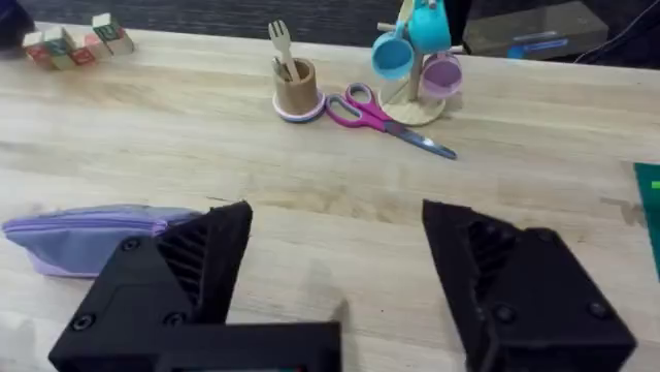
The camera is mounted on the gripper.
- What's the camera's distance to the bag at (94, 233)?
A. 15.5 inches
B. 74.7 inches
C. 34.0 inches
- A
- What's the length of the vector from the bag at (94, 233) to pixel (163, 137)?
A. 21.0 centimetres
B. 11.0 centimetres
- A
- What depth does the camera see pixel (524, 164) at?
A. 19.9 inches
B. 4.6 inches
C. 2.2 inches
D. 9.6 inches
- A
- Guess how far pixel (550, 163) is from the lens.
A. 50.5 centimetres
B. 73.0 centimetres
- A
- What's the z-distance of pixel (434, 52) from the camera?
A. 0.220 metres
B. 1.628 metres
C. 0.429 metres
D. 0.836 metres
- C
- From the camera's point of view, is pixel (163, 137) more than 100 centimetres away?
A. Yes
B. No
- B
